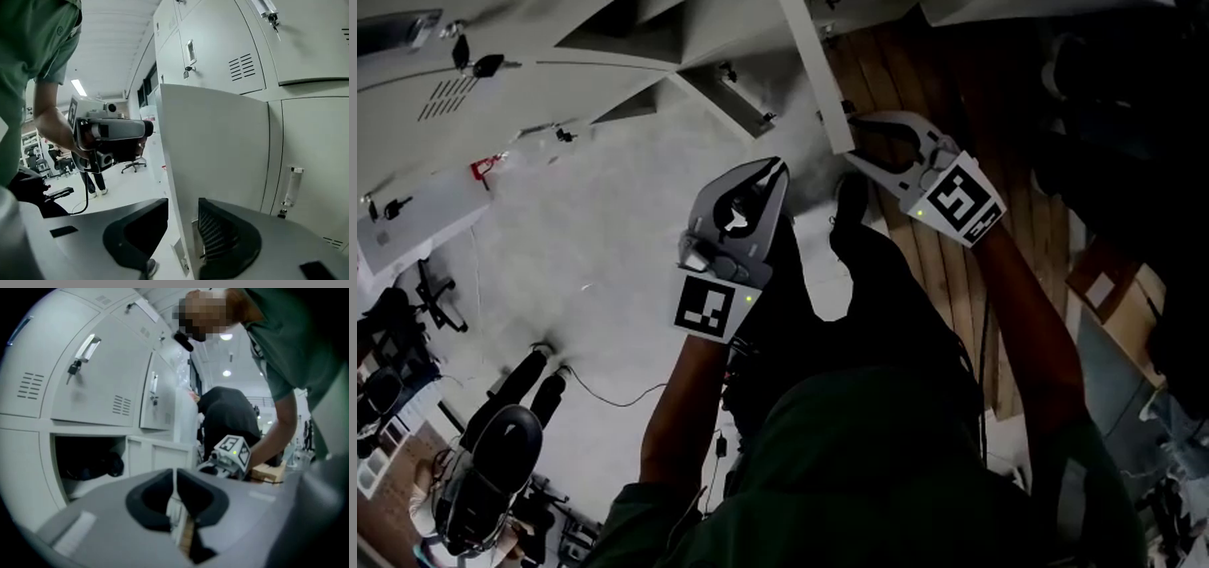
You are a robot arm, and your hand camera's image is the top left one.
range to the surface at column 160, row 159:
1.81 metres
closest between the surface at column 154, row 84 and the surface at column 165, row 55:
The surface at column 165, row 55
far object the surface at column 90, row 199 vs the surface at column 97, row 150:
The surface at column 90, row 199
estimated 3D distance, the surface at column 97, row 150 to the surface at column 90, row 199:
2.07 metres
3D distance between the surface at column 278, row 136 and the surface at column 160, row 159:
1.73 metres
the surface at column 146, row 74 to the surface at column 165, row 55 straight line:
2.83 metres
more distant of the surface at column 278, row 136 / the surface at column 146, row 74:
The surface at column 146, row 74
